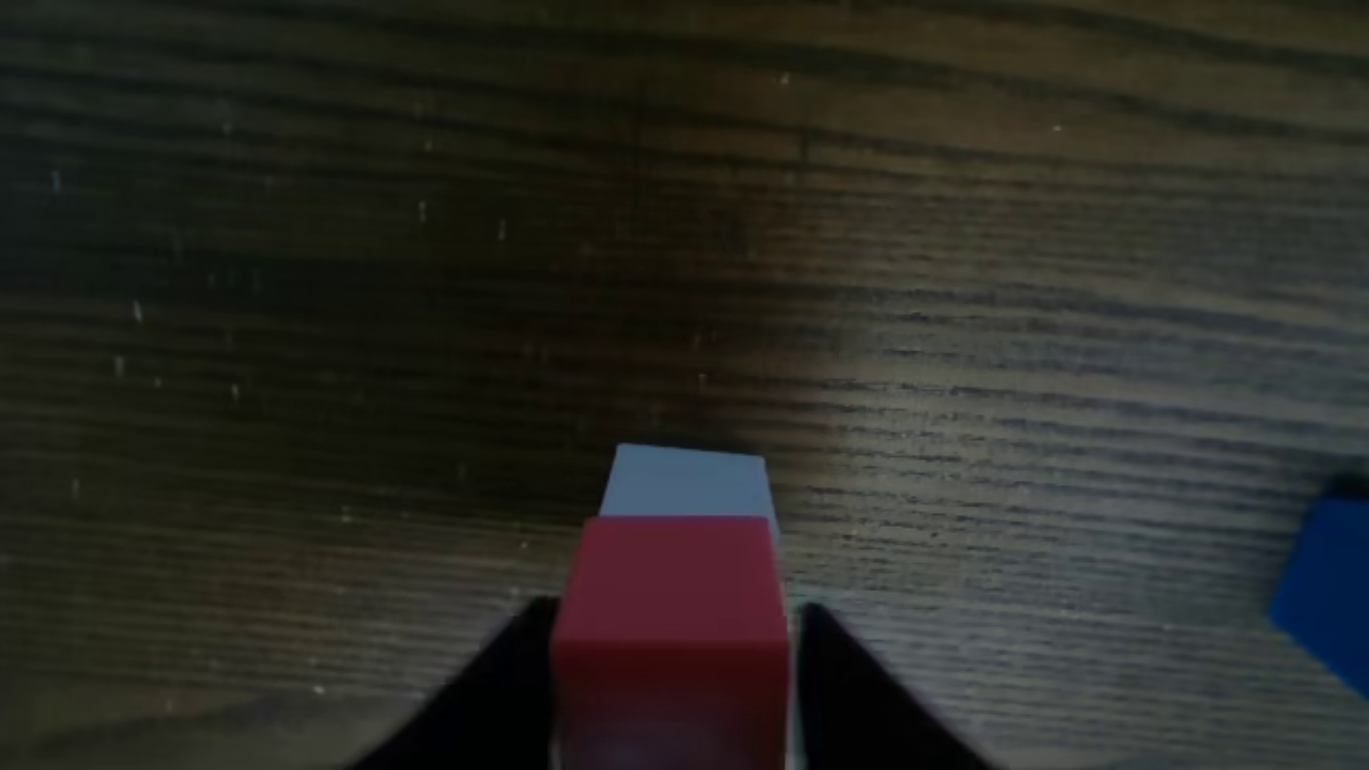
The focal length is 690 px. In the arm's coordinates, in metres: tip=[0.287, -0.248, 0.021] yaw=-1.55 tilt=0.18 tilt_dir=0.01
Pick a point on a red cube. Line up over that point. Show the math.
Red cube: pixel (672, 627)
Spot straight below the gripper: (676, 531)
Error right in the picture ~ -0.001 m
Error up in the picture ~ 0.017 m (measured in the arm's xy plane; from this camera angle, the point appears below the landing spot)
Picture right, in the arm's axes = (cos(yaw), sin(yaw)) = (cos(-1.55), sin(-1.55)) = (0.021, -1.000)
Picture up, in the arm's axes = (-sin(yaw), cos(yaw)) = (1.000, 0.021)
Move = error right * picture right + error up * picture up = -0.001 * (0.021, -1.000) + 0.017 * (1.000, 0.021) = (0.017, 0.001) m
Goal = tip + move = (0.287, -0.248) + (0.017, 0.001) = (0.304, -0.247) m
Distance to move = sqrt(0.017**2 + 0.001**2) = 0.017 m
Already lined up (within 0.02 m)? 0.017 < 0.02, so yes
